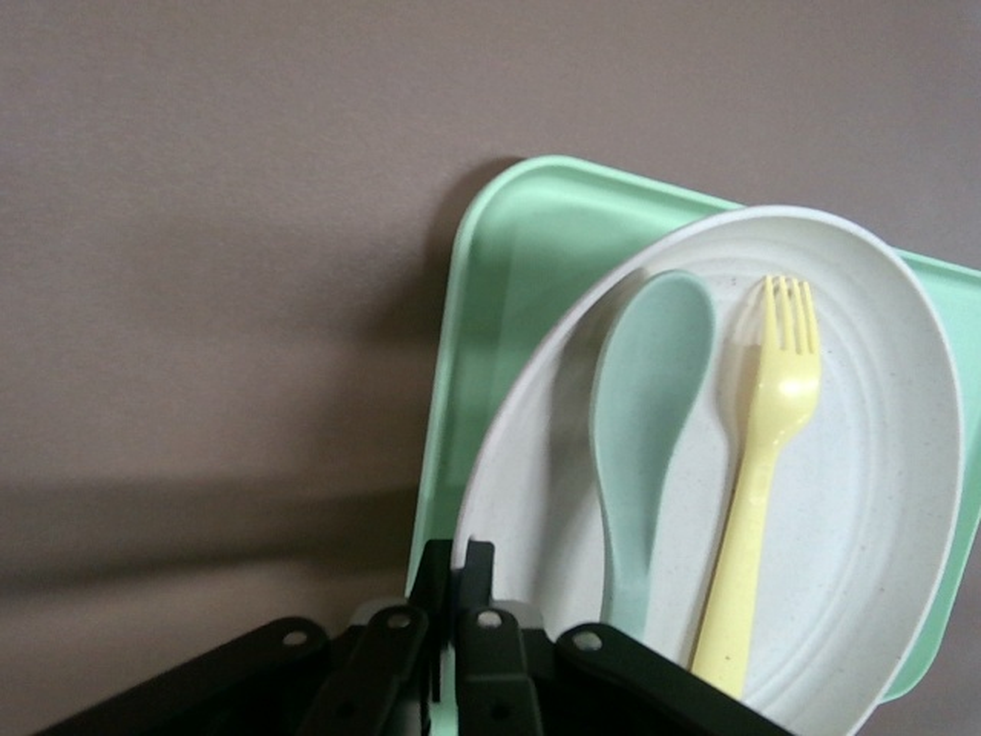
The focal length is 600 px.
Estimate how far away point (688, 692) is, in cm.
9.6
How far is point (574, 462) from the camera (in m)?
0.169
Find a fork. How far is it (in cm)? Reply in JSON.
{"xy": [788, 374], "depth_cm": 18.3}
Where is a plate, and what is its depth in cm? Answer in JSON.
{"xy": [866, 482], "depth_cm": 21.3}
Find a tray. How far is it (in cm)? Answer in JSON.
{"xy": [557, 221], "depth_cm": 19.6}
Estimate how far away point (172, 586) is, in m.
0.172
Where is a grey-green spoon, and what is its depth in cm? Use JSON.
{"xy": [655, 353], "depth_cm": 15.7}
